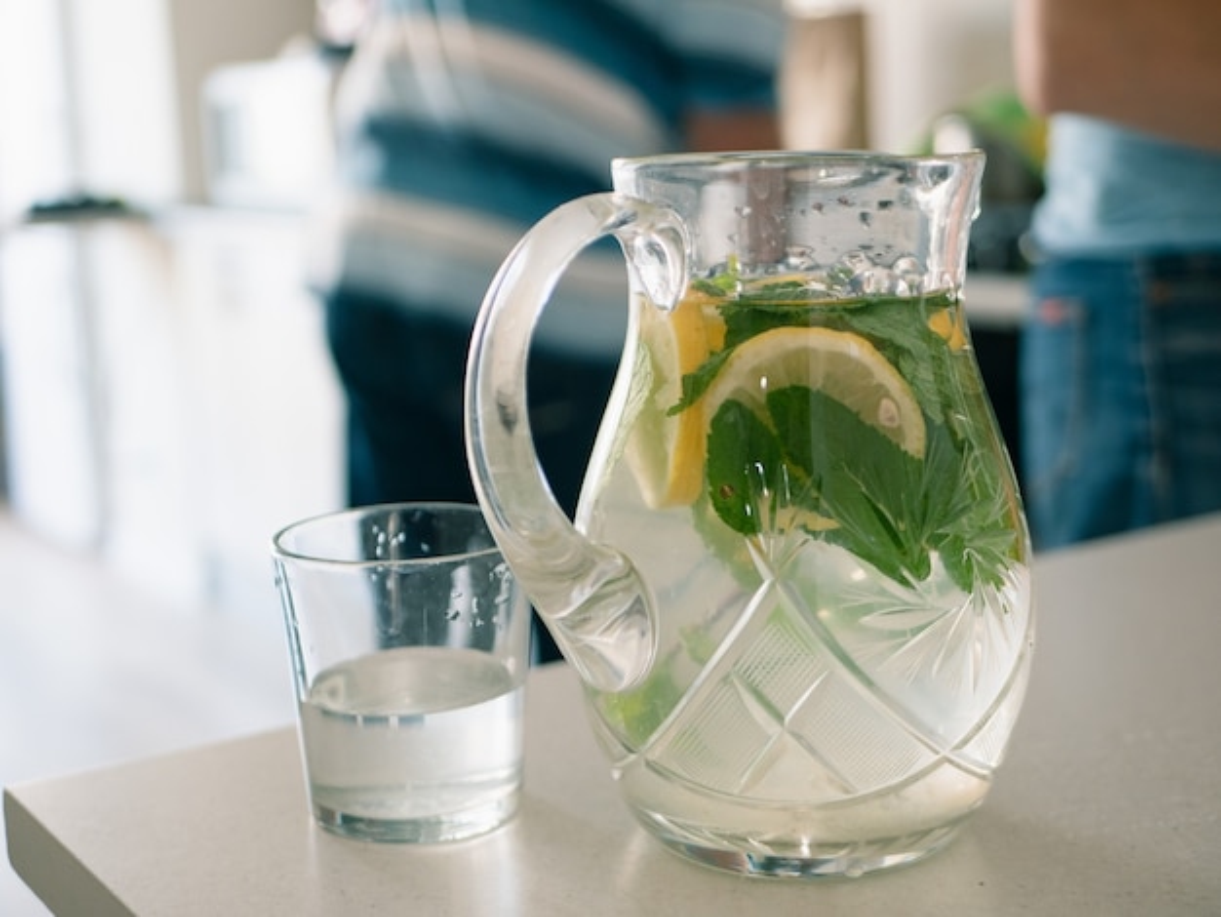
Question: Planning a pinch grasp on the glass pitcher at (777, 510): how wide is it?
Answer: 159 mm

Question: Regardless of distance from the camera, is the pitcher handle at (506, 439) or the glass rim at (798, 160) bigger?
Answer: the pitcher handle

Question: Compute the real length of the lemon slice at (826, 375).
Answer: 60 mm

